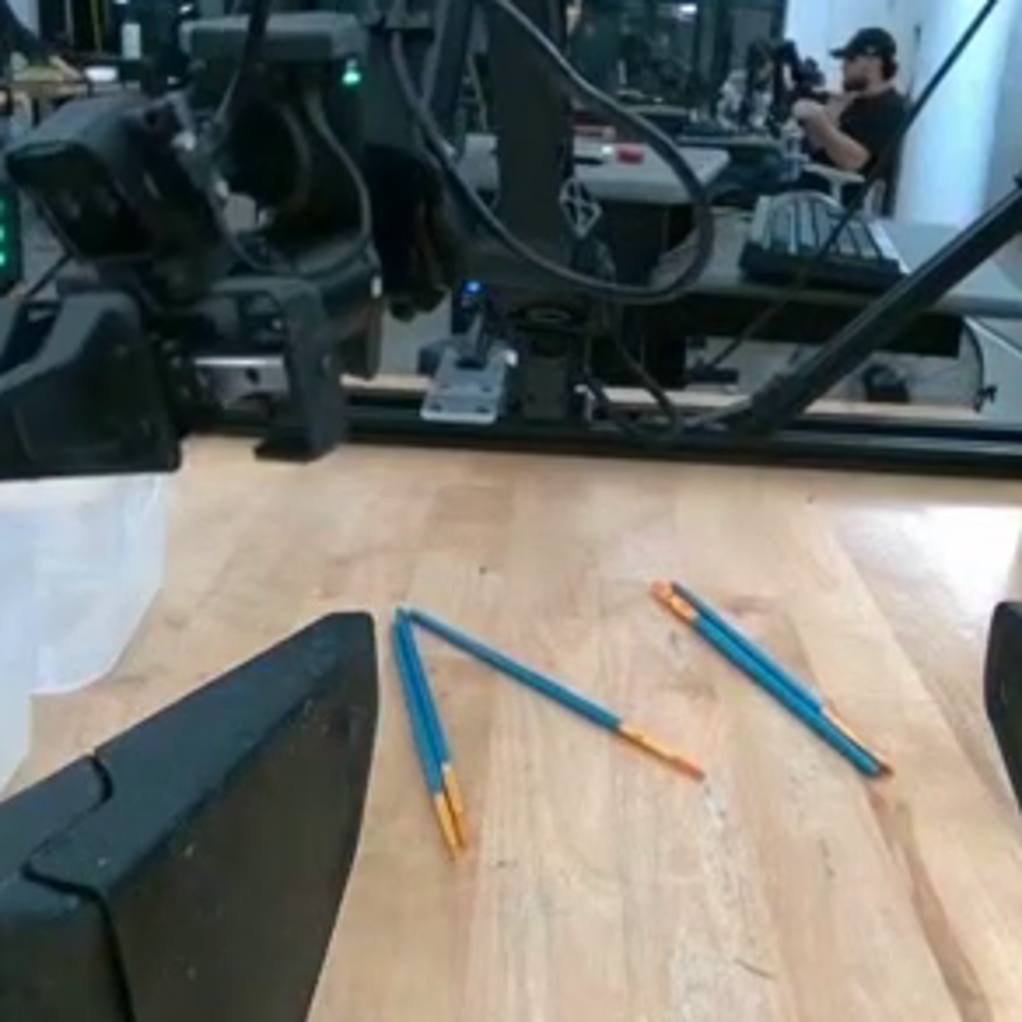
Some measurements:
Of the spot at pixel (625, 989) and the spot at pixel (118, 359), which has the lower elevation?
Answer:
the spot at pixel (625, 989)
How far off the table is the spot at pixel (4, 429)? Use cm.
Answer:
14.1 cm
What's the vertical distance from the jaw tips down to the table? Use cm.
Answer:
20.1 cm
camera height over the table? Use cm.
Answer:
25.5 cm
